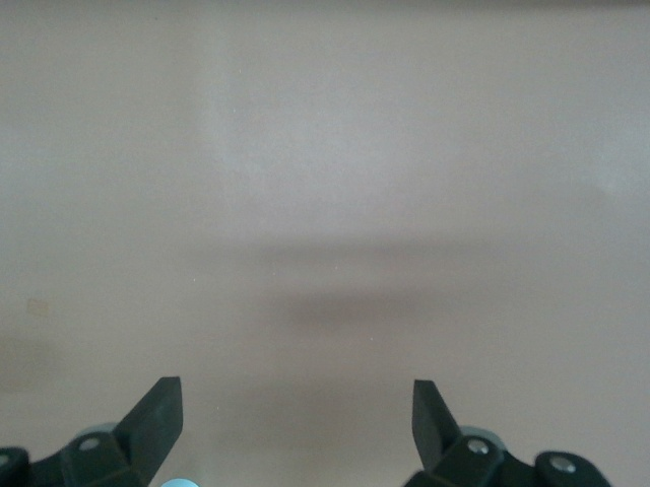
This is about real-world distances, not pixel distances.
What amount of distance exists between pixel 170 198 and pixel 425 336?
417 millimetres

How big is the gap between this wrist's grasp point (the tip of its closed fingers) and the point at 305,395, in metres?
0.458

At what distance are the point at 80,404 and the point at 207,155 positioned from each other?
0.424 m

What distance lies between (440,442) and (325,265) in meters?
0.451

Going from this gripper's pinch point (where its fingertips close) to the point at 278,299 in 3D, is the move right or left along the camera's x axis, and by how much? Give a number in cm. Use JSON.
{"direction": "left", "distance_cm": 6.0}

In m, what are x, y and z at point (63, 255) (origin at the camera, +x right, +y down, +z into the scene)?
(-0.380, 0.015, 0.561)

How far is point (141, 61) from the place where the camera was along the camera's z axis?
20.69 inches

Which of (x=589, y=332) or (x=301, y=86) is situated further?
(x=589, y=332)

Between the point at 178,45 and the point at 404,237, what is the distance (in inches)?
15.94

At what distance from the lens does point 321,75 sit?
52.9 centimetres

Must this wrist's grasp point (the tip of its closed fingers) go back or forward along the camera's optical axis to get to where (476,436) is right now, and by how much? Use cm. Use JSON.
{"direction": "back", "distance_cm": 5.5}

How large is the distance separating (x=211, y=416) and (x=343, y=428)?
0.202 m

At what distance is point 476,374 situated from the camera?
0.586m

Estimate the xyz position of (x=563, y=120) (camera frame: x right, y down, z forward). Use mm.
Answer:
(325, -172, 537)

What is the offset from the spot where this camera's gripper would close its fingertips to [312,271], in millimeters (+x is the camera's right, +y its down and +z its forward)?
(-11, -22, 401)

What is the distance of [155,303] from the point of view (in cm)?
57.1

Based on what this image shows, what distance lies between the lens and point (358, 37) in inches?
20.56

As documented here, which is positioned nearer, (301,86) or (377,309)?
(301,86)

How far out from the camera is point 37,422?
1.951 feet

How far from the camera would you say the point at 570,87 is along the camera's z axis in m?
0.531

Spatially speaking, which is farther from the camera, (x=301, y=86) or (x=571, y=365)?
(x=571, y=365)

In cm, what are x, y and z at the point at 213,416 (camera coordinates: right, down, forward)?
(-17.3, 26.1, 59.4)

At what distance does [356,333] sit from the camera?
57.7 cm

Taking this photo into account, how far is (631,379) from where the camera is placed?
0.587 metres

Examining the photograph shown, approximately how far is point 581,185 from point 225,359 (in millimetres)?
570
